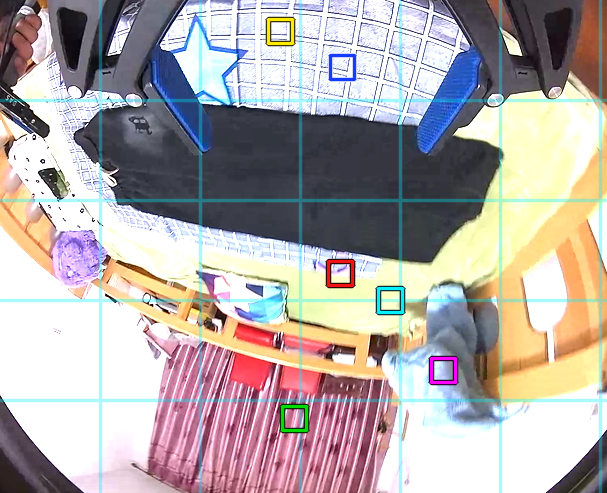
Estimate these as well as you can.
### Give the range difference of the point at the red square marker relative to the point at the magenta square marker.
It's 21.0 centimetres deeper.

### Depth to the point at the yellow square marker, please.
Depth: 22.6 centimetres.

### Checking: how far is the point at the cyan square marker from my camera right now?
I'd estimate 85.0 centimetres.

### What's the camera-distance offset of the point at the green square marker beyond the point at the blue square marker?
About 171.5 centimetres.

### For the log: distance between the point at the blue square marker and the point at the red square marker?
Roughly 55.7 centimetres in a straight line.

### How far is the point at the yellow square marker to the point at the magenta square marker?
roughly 76.4 centimetres

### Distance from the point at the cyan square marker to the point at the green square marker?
It's about 188.7 centimetres.

